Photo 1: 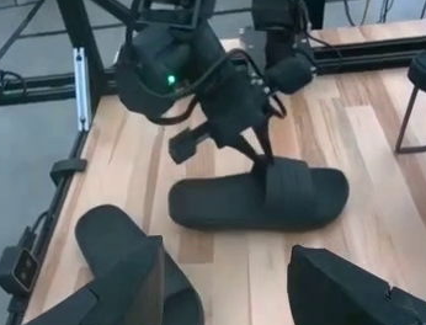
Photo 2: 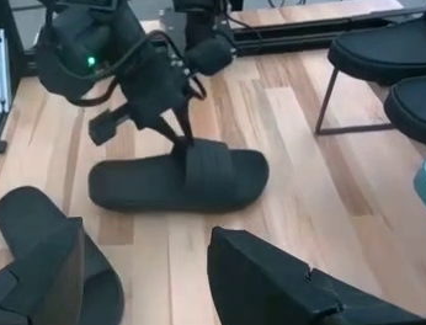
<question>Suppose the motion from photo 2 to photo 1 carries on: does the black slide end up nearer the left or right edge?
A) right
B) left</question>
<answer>A) right</answer>
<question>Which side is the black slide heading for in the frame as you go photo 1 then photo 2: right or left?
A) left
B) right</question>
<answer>A) left</answer>
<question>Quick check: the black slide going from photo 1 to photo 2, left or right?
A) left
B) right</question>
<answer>A) left</answer>
